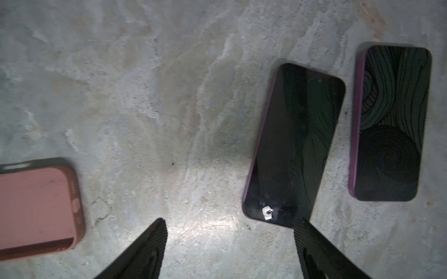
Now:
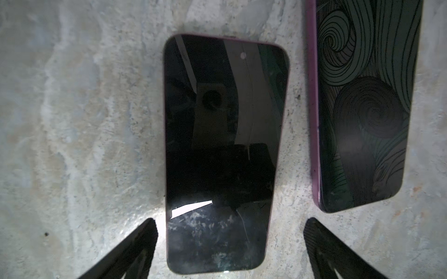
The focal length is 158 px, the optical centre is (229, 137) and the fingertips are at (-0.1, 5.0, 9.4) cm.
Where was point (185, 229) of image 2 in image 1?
[260, 182]
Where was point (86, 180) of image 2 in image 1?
[207, 134]
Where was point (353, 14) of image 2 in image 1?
[377, 76]
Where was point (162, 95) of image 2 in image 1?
[265, 94]
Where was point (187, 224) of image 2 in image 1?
[263, 178]
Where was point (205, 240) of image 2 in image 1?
[271, 194]
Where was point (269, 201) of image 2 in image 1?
[318, 178]
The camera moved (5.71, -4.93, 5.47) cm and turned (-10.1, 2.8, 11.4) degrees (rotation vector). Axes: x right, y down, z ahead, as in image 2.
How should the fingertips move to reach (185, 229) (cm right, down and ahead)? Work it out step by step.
In image 1: (260, 182)
Lens distortion: small
Without the rotation = (260, 182) rotated by (10.1, -2.8, -11.4) degrees = (257, 147)
Parallax in y = 147 - 229 = -82 px
Pixels from centre = 147 - 137 = 10 px
Depth = (focal length * move down - pixels from centre * move ahead) / parallax = (158 * (-4.93) - 10 * 5.47) / (-82) = (-778.94 - 54.7) / (-82) = -833.64 / (-82) = 10.2 cm
Right of the camera ≈ -2.9 cm
Down from the camera ≈ 5.6 cm
From the fingertips = (right, down, depth) - fingertips = (-2.9, 5.6, 10.2) - (-0.1, 5.0, 9.4) = (-2.8, 0.6, 0.8) cm
Between the fingers? maybe
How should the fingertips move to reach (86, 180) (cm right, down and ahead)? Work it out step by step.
In image 1: (207, 134)
Lens distortion: small
Without the rotation = (207, 134) rotated by (10.1, -2.8, -11.4) degrees = (196, 111)
Parallax in x = 196 - 86 = 110 px
Pixels from centre = 196 - 229 = -33 px
Depth = (focal length * move right - pixels from centre * move ahead) / parallax = (158 * 5.71 - (-33) * 5.47) / 110 = (902.18 - (-180.51)) / 110 = 1082.69 / 110 = 9.8 cm
Right of the camera ≈ -9.0 cm
Down from the camera ≈ 2.5 cm
From the fingertips = (right, down, depth) - fingertips = (-9.0, 2.5, 9.8) - (-0.1, 5.0, 9.4) = (-8.9, -2.5, 0.4) cm
Between the fingers? no
